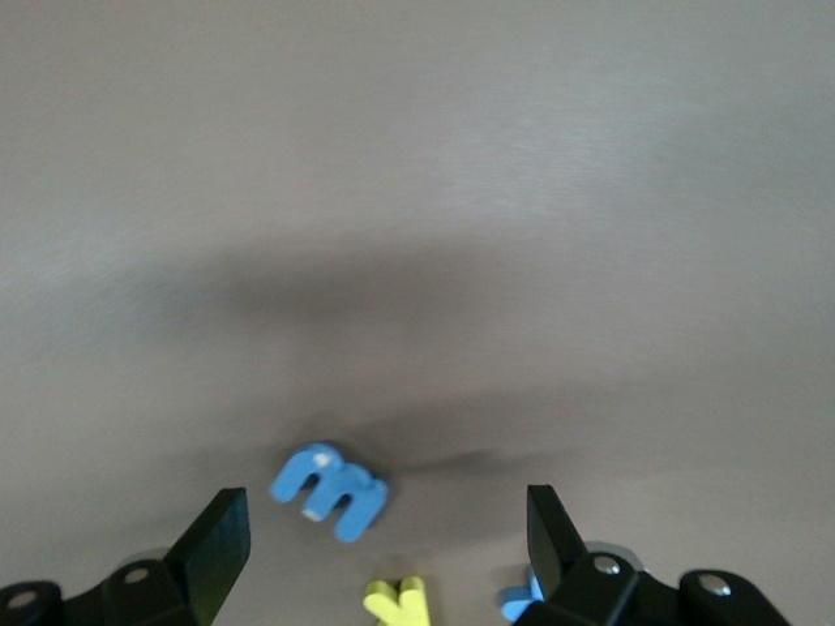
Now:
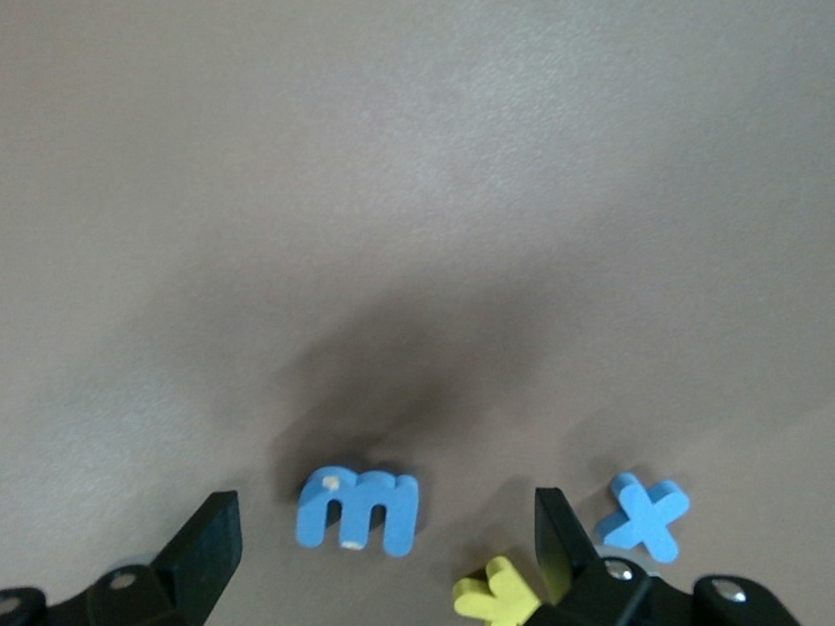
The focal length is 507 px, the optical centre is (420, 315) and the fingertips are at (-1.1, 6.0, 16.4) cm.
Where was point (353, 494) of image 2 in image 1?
[333, 476]
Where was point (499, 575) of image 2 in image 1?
[410, 592]
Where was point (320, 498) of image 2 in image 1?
[306, 467]
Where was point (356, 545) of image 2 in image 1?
[315, 516]
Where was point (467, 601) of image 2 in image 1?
[376, 601]
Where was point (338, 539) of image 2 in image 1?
[303, 504]
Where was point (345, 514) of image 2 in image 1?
[319, 488]
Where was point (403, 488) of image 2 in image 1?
[374, 490]
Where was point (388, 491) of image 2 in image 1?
[362, 487]
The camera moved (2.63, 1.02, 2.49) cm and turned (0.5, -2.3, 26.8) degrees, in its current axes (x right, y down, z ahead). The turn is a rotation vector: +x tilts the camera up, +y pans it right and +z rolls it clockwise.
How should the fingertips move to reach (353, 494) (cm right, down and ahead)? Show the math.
In image 1: (333, 476)
Lens distortion: small
Without the rotation = (333, 476) rotated by (-0.5, 2.3, -26.8) degrees = (436, 498)
Disparity in x = 436 − 353 = 83 px
Pixels from centre = 436 − 420 = 16 px
Depth = (focal length × move right − pixels from centre × move ahead) / disparity = (507 × 2.63 − 16 × 2.49) / 83 = (1333.41 − 39.84) / 83 = 1293.57 / 83 = 15.6 cm
Right of the camera = (x − centre x) × depth / focal length = (353 − 420) × 15.6 / 507 = -2.1 cm
Down from the camera = (y − centre y) × depth / focal length = (494 − 315) × 15.6 / 507 = 5.5 cm
From the fingertips = (right, down, depth) − fingertips = (-2.1, 5.5, 15.6) − (-1.1, 6.0, 16.4) = (-1.0, -0.5, -0.8) cm
Between the fingers? yes
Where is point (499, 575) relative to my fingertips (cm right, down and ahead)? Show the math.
In image 1: (410, 592)
Lens distortion: small
Without the rotation = (410, 592) rotated by (-0.5, 2.3, -26.8) degrees = (558, 569)
Disparity in x = 558 − 499 = 59 px
Pixels from centre = 558 − 420 = 138 px
Depth = (focal length × move right − pixels from centre × move ahead) / disparity = (507 × 2.63 − 138 × 2.49) / 59 = (1333.41 − 343.62) / 59 = 989.79 / 59 = 16.8 cm
Right of the camera = (x − centre x) × depth / focal length = (499 − 420) × 16.8 / 507 = 2.6 cm
Down from the camera = (y − centre y) × depth / focal length = (575 − 315) × 16.8 / 507 = 8.6 cm
From the fingertips = (right, down, depth) − fingertips = (2.6, 8.6, 16.8) − (-1.1, 6.0, 16.4) = (3.7, 2.6, 0.4) cm
Between the fingers? no
